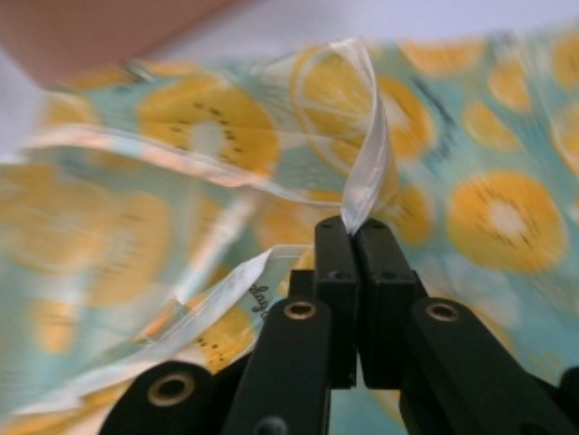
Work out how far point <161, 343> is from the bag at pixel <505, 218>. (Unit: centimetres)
13.4 cm
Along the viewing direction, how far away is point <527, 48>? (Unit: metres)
0.194 m
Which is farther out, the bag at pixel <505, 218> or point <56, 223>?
point <56, 223>
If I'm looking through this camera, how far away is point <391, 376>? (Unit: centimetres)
7.7 cm
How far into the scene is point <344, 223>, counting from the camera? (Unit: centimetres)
10.5 cm
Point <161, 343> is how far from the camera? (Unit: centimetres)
13.6 cm
